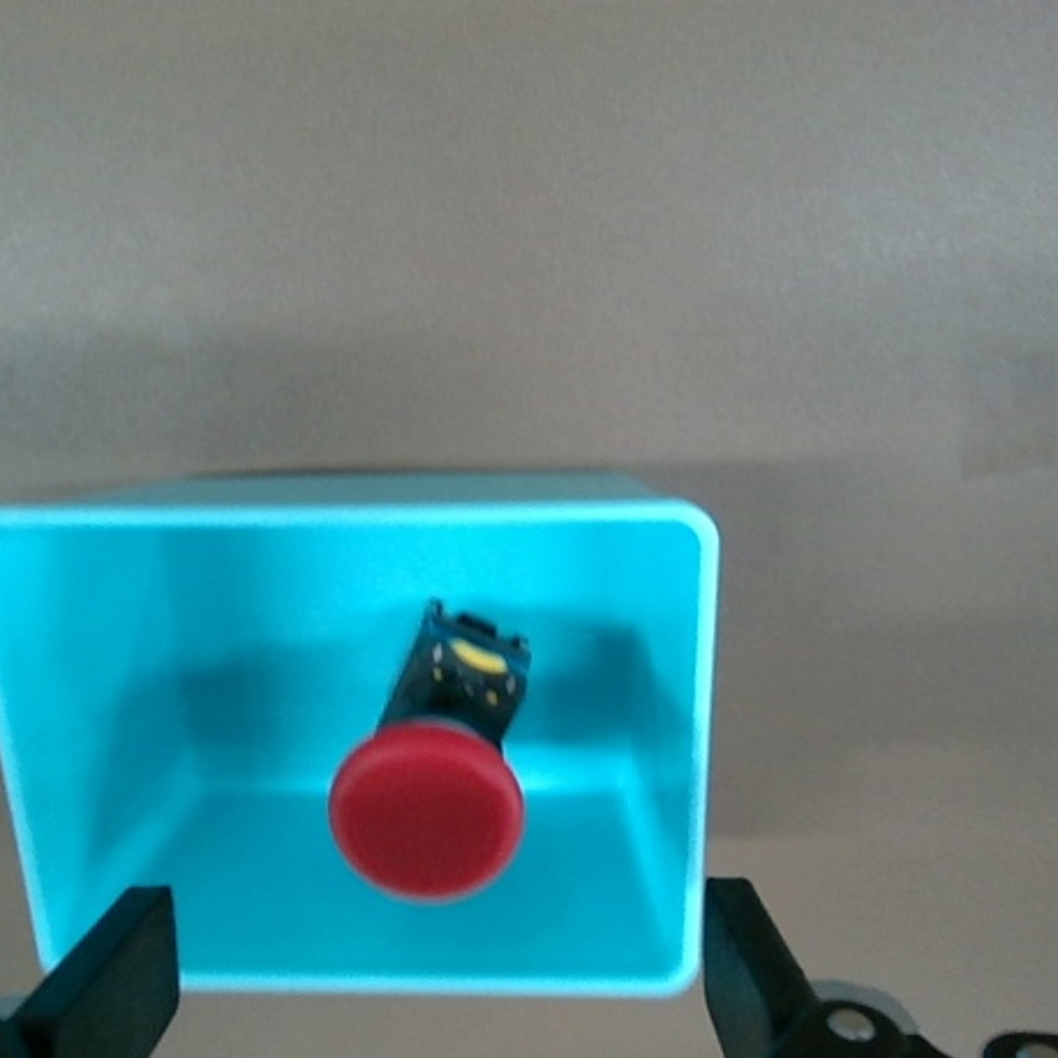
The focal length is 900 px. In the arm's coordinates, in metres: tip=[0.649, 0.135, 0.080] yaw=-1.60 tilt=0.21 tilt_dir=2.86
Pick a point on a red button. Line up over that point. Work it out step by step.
Red button: at (426, 798)
Spot straight below the gripper: (451, 864)
Offset right in the image: about -0.004 m
Offset up in the image: about 0.015 m
Image right, in the arm's axes = (cos(yaw), sin(yaw)) = (cos(-1.60), sin(-1.60)) = (-0.029, -1.000)
Image up, in the arm's axes = (-sin(yaw), cos(yaw)) = (1.000, -0.029)
Move = offset right * image right + offset up * image up = -0.004 * (-0.029, -1.000) + 0.015 * (1.000, -0.029) = (0.015, 0.004) m
New position = tip + move = (0.649, 0.135) + (0.015, 0.004) = (0.664, 0.139) m
Length of the move = sqrt(0.015^2 + 0.004^2) = 0.016 m
Lined up already (within 0.02 m)? 0.016 < 0.02, so yes
